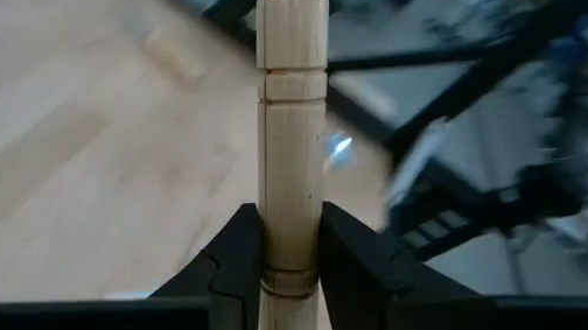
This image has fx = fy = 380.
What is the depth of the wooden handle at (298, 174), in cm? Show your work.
Physical span ~ 1.5 cm
Edge pixels: (260, 174), (322, 174)
Span in the image = 322 - 260 = 62 px
Distance from the camera = focal length * physical span / span in the image = 380 * 1.5 / 62 = 9.2 cm
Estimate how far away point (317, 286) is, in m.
0.099
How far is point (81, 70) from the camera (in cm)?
43.0
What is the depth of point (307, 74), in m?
0.087
